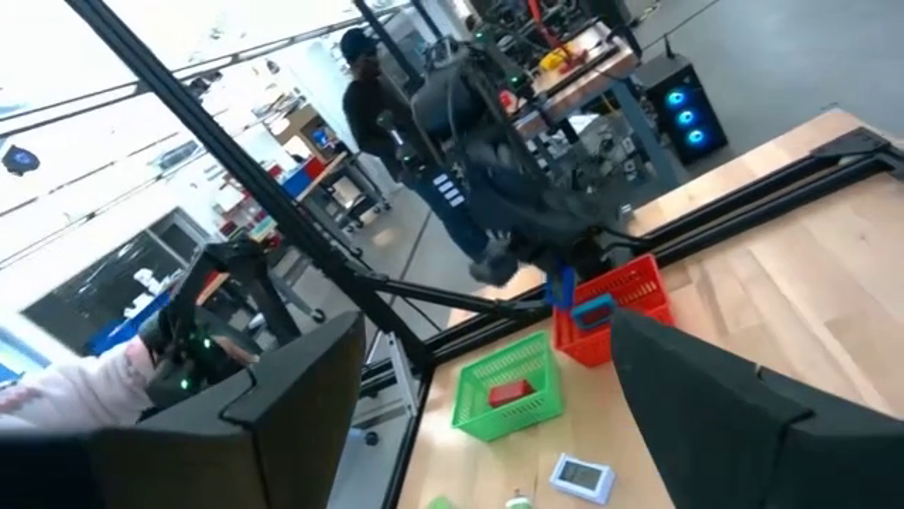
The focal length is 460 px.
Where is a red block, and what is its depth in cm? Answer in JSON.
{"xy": [506, 393], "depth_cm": 60.3}
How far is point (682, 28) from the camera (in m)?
4.17
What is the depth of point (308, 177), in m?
4.89
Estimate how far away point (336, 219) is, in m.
5.29
